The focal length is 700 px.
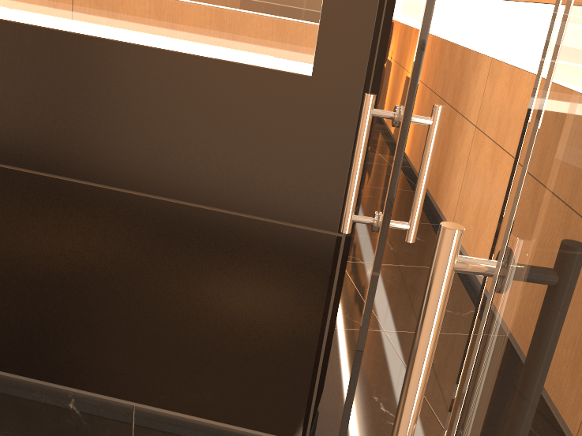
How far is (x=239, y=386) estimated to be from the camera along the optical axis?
8.90ft

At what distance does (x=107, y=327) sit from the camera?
275 centimetres

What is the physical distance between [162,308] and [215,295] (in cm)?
23

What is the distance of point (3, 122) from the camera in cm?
259

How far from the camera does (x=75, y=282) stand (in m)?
2.72

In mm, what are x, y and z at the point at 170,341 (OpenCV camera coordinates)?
(-466, 480, 2714)

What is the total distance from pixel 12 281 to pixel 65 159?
565 millimetres

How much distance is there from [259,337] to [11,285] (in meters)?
1.00

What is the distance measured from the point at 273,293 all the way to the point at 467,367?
182 centimetres

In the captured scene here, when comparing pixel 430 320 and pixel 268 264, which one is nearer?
pixel 430 320

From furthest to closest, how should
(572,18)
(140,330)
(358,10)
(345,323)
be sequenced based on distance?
(140,330) > (358,10) > (345,323) > (572,18)

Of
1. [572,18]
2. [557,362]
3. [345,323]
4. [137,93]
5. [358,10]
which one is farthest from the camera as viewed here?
[137,93]

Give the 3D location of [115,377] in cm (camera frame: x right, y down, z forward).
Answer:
(-70, 64, 281)

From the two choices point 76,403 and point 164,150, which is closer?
point 164,150

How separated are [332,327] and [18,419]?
1.36 metres

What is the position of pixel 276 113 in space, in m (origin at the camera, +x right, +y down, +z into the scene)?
(-0.05, -0.35, 2.38)

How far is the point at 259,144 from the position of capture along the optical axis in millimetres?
2421

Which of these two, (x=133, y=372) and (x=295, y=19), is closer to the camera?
(x=295, y=19)

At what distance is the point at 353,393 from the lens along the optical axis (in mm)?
1657

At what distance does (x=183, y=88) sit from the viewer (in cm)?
242

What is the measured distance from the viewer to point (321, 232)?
97.2 inches

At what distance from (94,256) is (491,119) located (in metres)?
3.23

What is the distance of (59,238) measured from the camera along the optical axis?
8.79ft
